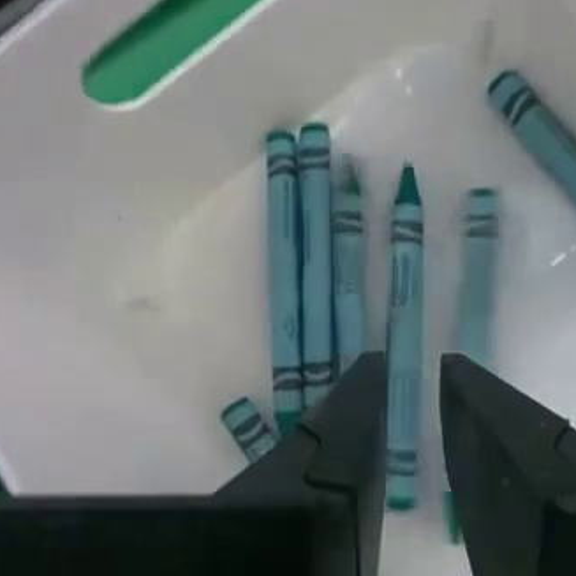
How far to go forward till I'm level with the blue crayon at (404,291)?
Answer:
The blue crayon at (404,291): 4.6 centimeters.
